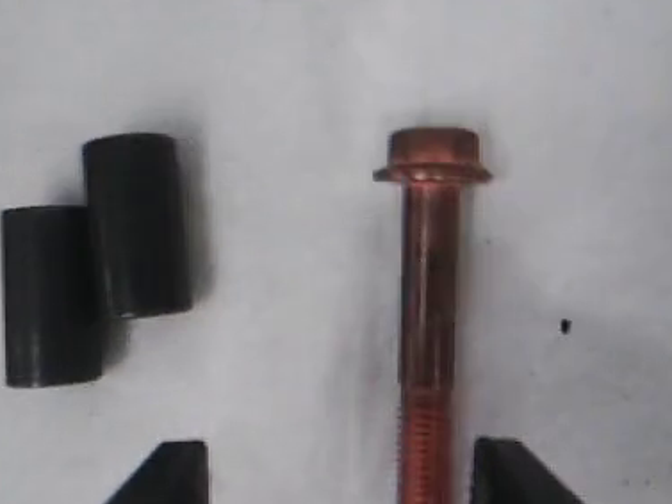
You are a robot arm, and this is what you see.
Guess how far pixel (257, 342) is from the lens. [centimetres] 18.6
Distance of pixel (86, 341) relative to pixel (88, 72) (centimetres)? 6.2
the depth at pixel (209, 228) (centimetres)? 19.0
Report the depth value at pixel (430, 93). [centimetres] 19.0
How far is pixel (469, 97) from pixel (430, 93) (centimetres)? 0.8
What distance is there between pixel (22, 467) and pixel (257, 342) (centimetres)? 5.7
